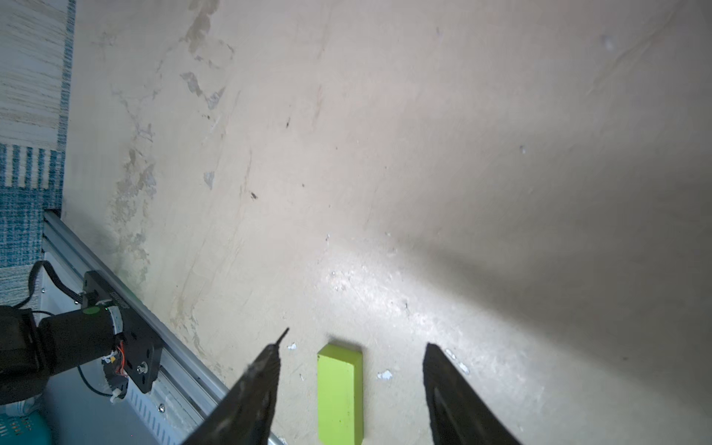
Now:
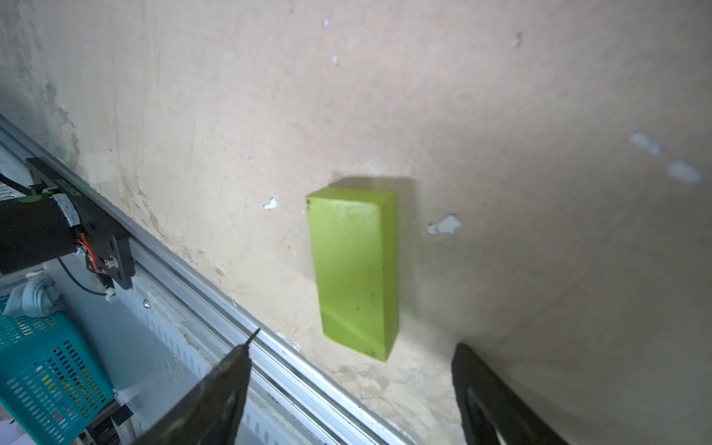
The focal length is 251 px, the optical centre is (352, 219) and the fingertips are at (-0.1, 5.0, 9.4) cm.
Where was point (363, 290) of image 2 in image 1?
[343, 410]
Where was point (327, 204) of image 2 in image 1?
[328, 360]
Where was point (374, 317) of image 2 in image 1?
[349, 426]
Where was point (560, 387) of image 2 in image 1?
out of view
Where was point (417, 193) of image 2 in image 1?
[372, 356]
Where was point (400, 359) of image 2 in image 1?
out of view
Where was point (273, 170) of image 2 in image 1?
[297, 327]
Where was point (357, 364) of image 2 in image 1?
out of view
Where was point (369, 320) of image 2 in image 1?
[346, 428]
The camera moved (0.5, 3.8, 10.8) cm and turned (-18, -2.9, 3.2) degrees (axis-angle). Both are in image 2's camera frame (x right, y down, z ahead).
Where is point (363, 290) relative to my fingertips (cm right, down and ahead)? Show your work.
Same point in image 1: (343, 410)
Lens distortion: small, but non-square pixels can throw off triangulation
Depth by eye ≈ 8.9 cm
Right of the camera = (x − centre x) × depth ÷ focal length = (363 − 352) × 8.9 ÷ 251 = 0.4 cm
Down from the camera = (y − centre y) × depth ÷ focal length = (290 − 219) × 8.9 ÷ 251 = 2.5 cm
From the fingertips = (right, down, depth) − fingertips = (0.4, 2.5, 8.9) − (-0.1, 5.0, 9.4) = (0.5, -2.5, -0.5) cm
Between the fingers? no
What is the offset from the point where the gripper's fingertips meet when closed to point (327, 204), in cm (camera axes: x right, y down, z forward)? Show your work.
Same point in image 1: (328, 360)
Lens distortion: small, but non-square pixels can throw off triangulation
Depth by eye ≈ 8.5 cm
Right of the camera = (x − centre x) × depth ÷ focal length = (327 − 352) × 8.5 ÷ 251 = -0.8 cm
Down from the camera = (y − centre y) × depth ÷ focal length = (204 − 219) × 8.5 ÷ 251 = -0.5 cm
From the fingertips = (right, down, depth) − fingertips = (-0.8, -0.5, 8.5) − (-0.1, 5.0, 9.4) = (-0.7, -5.5, -0.9) cm
Between the fingers? no
